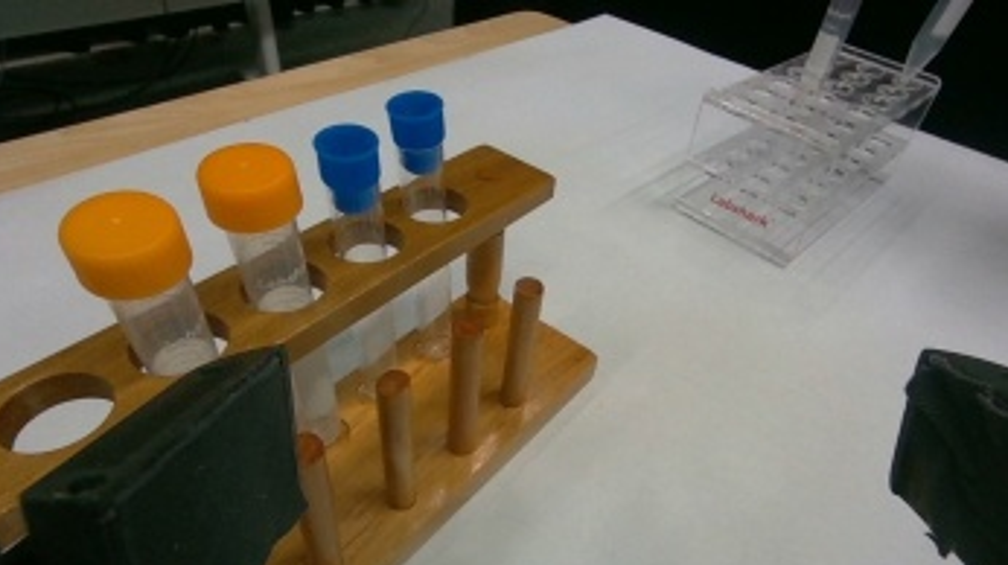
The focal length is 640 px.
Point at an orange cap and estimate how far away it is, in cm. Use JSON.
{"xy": [246, 173], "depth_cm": 13.9}
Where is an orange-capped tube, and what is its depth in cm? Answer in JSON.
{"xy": [120, 231], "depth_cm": 12.0}
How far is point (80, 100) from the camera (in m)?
1.59
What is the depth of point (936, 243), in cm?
39.2
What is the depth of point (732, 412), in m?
0.27
